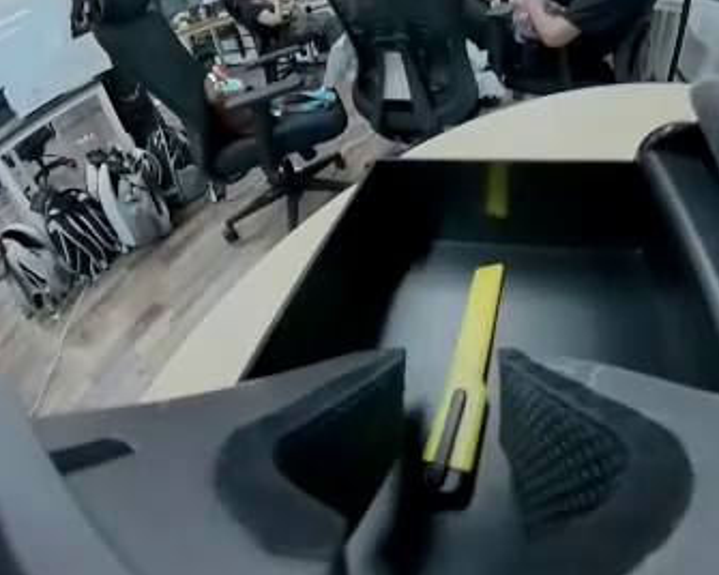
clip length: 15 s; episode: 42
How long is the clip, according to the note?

15 s

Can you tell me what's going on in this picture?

Two dark gripper fingers are positioned around a slim yellow tool in a black container on a table, with office chairs, bags and people in the background.

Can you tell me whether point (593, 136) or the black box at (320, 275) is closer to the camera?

black box at (320, 275)

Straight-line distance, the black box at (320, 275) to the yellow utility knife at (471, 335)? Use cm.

6.5

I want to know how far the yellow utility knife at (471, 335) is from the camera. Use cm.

13.1

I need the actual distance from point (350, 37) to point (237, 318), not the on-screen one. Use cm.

111.0

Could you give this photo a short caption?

Gripper over a yellow tool in a black bin

